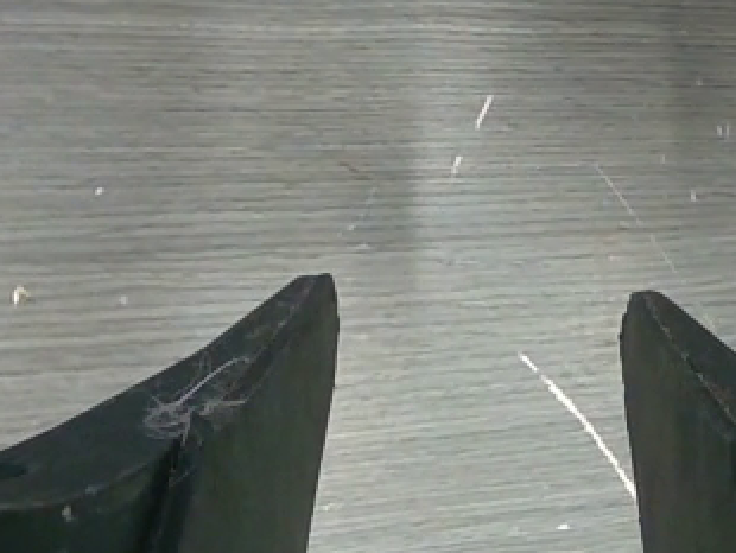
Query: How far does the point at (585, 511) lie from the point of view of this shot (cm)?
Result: 29.9 centimetres
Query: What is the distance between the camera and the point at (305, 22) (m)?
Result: 0.254 metres
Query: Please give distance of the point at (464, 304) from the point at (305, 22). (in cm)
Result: 9.3 centimetres
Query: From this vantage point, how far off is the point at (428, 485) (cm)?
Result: 28.8 centimetres
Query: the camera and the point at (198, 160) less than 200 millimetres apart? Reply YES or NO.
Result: NO
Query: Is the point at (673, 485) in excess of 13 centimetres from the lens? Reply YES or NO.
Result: NO
